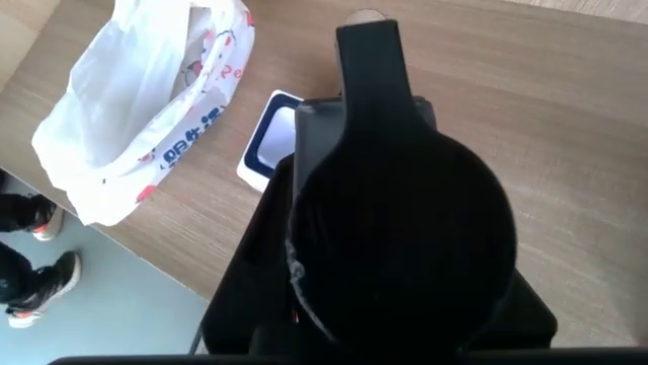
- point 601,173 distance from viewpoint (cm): 32.1
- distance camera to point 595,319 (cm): 28.5
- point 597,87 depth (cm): 34.7
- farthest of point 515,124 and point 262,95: point 262,95
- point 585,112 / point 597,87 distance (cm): 3.2
